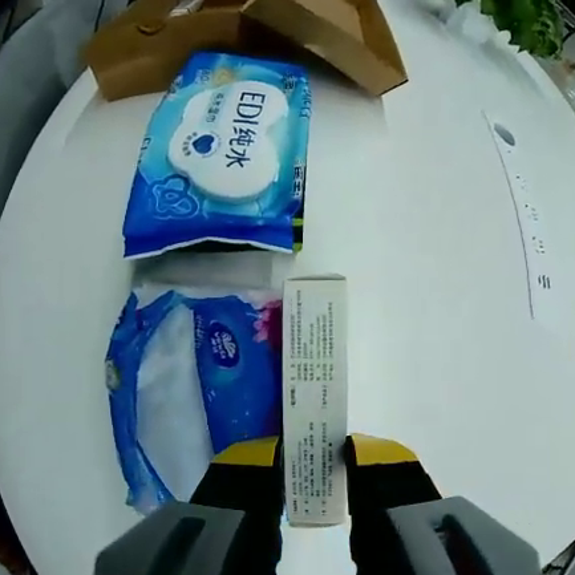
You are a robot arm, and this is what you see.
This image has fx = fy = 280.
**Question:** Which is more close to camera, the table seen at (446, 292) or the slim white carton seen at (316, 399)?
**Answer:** The slim white carton

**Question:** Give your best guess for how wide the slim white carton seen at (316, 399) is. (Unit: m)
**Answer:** Around 0.028 m

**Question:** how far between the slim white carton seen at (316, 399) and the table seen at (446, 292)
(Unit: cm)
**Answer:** Around 14.5 cm

